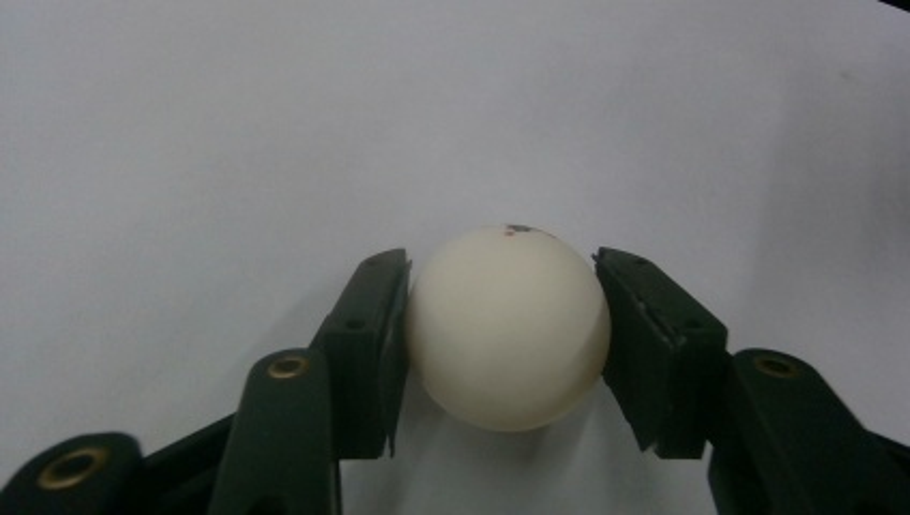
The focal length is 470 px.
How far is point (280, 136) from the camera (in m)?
0.14
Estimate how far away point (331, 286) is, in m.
0.12
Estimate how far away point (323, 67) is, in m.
0.16
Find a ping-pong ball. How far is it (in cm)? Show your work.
Position in the image: (507, 316)
Edges: (507, 226), (507, 430)
Size in the image = 430 - 226 = 204 px
Real size ≈ 3.2 cm
Distance = focal length × real size / size in the image = 470 × 3.2 / 204 = 7.4 cm
